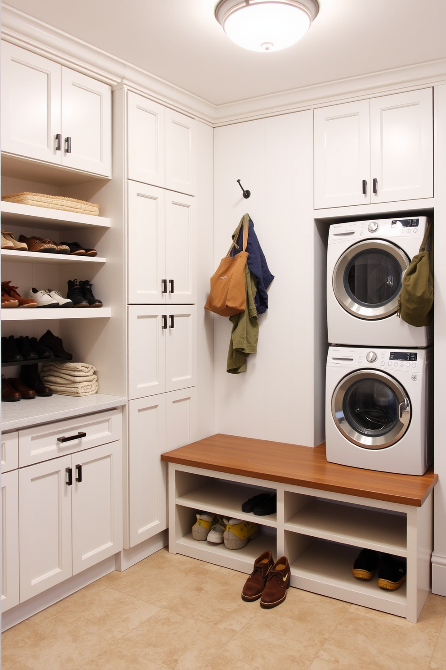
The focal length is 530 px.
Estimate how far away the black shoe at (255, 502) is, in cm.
296.5
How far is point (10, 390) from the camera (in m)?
2.613
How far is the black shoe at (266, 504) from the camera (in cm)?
286.7
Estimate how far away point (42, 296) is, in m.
2.656
